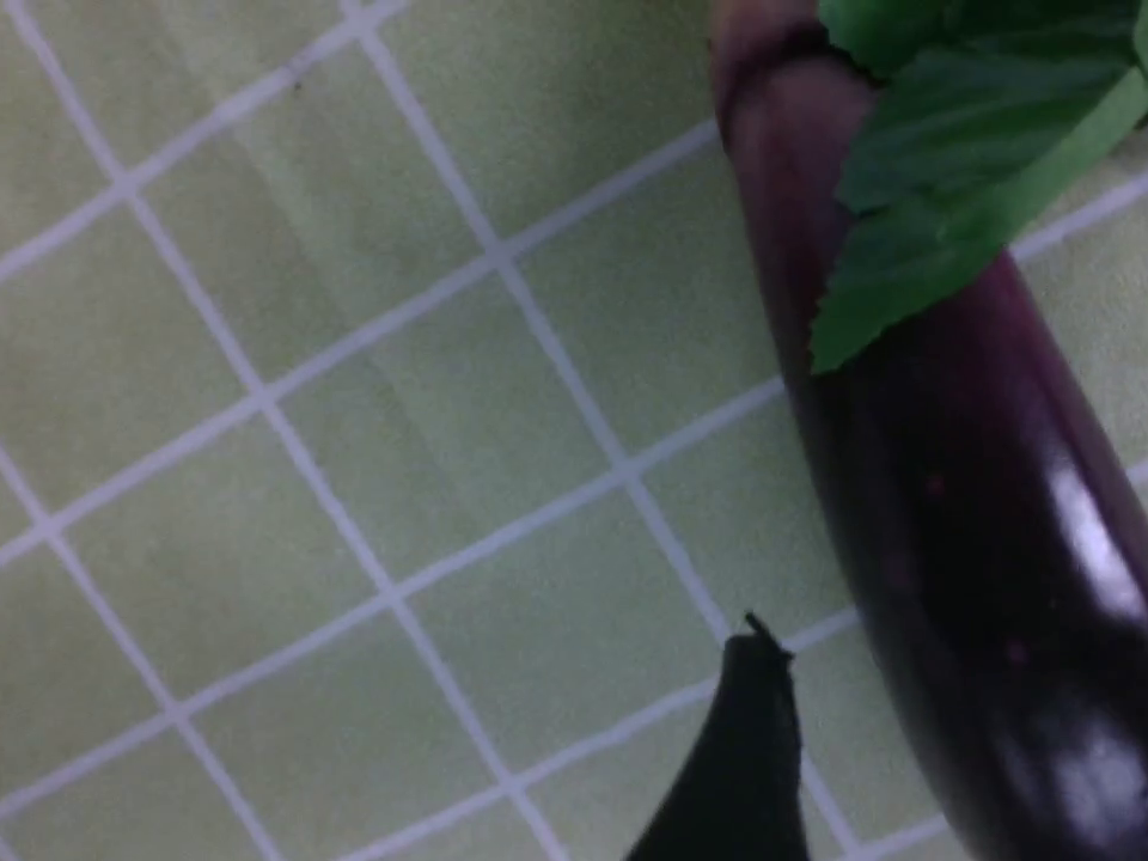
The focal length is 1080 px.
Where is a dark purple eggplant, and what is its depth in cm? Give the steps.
Location: (1040, 653)
Endpoints: (823, 501), (1078, 390)
Span in the image = √((1078 - 823)² + (501 - 390)²) = 278 px
Real span ≈ 3.4 cm
Distance = focal length · real span / span in the image = 1080 · 3.4 / 278 = 13.2 cm
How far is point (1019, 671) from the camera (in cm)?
12.8
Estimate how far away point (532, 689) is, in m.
0.186
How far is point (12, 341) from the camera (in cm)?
18.2
